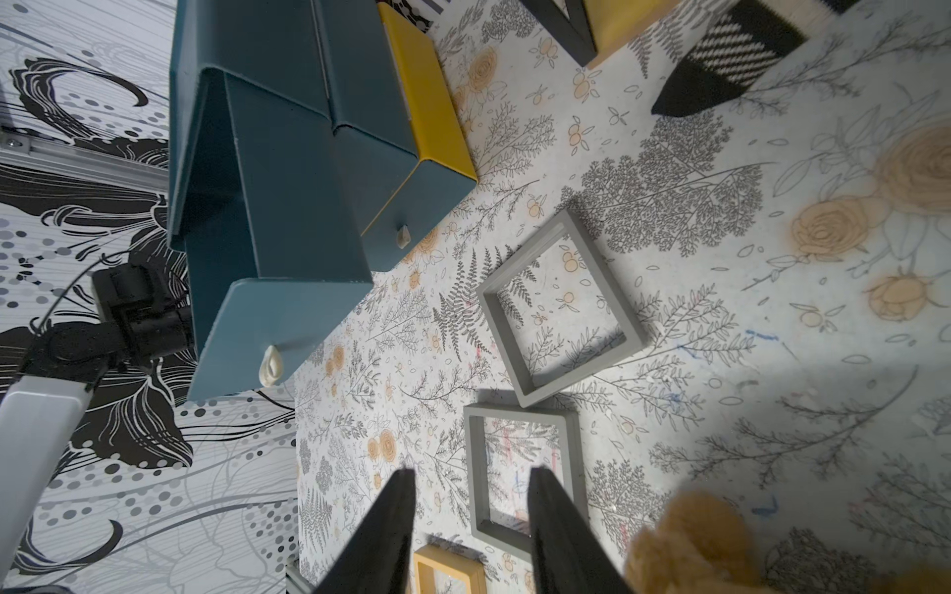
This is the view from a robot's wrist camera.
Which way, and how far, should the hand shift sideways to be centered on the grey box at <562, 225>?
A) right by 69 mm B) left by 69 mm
A
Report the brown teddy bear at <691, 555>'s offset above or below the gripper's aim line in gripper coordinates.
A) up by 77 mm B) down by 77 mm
B
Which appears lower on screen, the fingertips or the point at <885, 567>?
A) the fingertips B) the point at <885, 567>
B
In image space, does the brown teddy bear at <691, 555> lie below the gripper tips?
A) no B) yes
B
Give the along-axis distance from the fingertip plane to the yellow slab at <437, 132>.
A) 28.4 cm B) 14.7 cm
A
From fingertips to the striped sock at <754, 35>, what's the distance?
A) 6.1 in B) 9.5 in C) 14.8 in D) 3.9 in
B
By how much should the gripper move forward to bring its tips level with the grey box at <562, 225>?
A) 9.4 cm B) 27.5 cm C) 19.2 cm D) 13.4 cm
C
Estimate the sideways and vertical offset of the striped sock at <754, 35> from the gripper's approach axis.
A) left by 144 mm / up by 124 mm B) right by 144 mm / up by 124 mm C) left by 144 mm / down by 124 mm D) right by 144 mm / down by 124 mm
B
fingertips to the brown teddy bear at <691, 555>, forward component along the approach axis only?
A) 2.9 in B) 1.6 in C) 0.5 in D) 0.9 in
D
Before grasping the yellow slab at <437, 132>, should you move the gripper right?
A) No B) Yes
A
